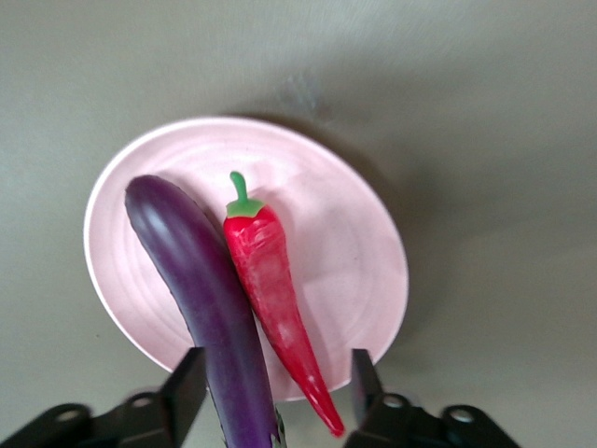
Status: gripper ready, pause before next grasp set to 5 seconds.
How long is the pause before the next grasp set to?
5 seconds
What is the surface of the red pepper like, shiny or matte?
Shiny, with pale highlights
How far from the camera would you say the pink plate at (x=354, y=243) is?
It's 213 millimetres away.
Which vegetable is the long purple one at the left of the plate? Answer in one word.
Eggplant
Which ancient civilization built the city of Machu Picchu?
The Inca civilization built Machu Picchu.
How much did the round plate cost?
Can't tell from the photo
